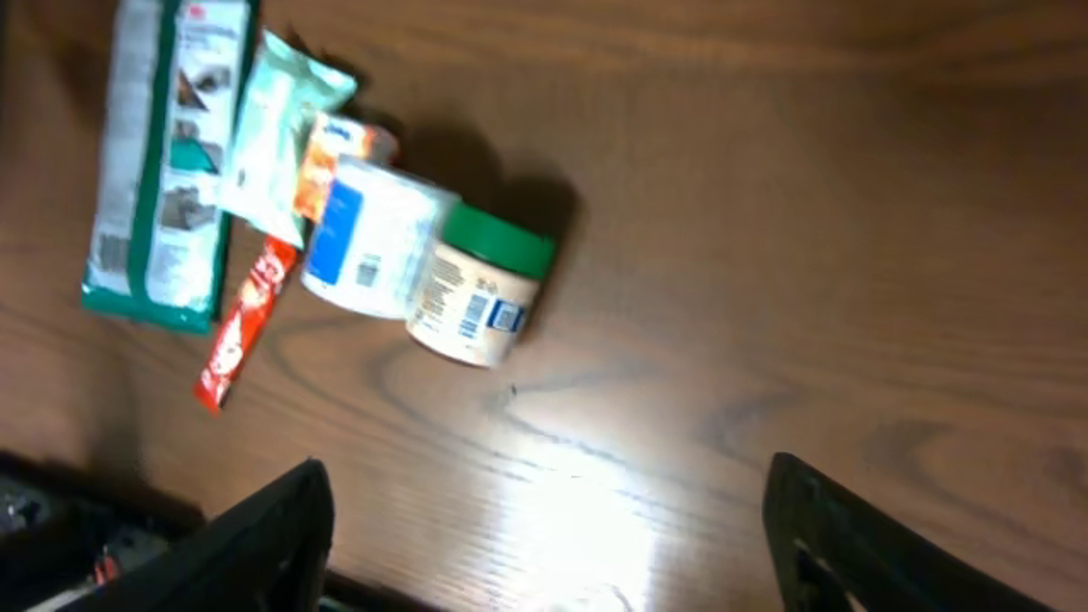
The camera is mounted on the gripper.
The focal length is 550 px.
Query: in camera coordinates (x forward, y left, z up), what is the position of the pale green wipes pack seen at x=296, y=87? use centimetres.
Result: (37.9, 16.7, 14.9)
Query: Taking the camera as the origin, where is the jar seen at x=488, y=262? Express it as x, y, z in centimetres along x forward, y left, z up.
Result: (30.2, 2.7, 2.2)
Query: Could you estimate the x, y, z coordinates of the green packet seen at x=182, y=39 relative to the camera? I'd like them in centimetres, and the axes are x forward, y left, z up.
Result: (42.5, 27.7, 20.5)
